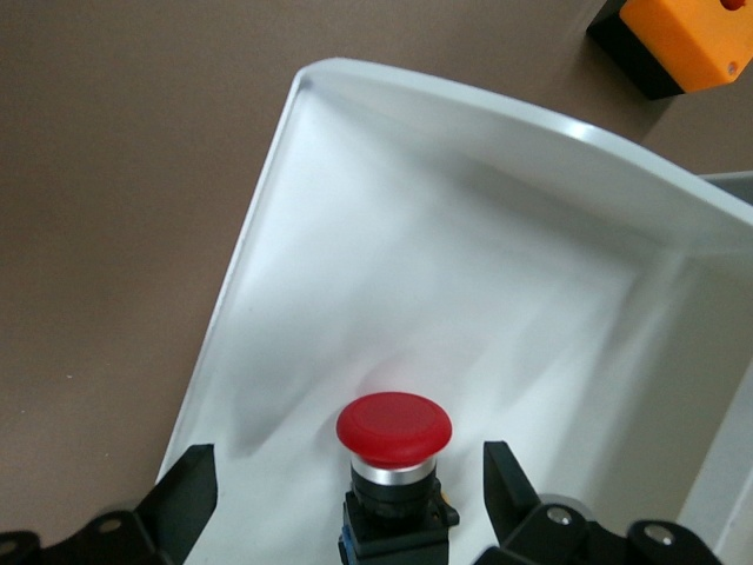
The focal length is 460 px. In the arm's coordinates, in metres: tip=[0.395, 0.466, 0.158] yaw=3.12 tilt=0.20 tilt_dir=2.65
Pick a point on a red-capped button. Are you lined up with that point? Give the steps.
Red-capped button: at (394, 427)
Where the gripper would land: (349, 450)
Offset right in the image ≈ 0.014 m
Offset up in the image ≈ 0.014 m
Image right, in the arm's axes = (cos(yaw), sin(yaw)) = (cos(3.12), sin(3.12)) = (-1.000, 0.022)
Image up, in the arm's axes = (-sin(yaw), cos(yaw)) = (-0.022, -1.000)
Move = offset right · image right + offset up · image up = 0.014 · (-1.000, 0.022) + 0.014 · (-0.022, -1.000) = (-0.014, -0.014) m
Goal = tip + move = (0.395, 0.466) + (-0.014, -0.014) = (0.381, 0.452) m
Distance to move = √((-0.014)² + (-0.014)²) = 0.01980 m
Lined up (within 0.02 m)? 0.01980 < 0.02, so yes
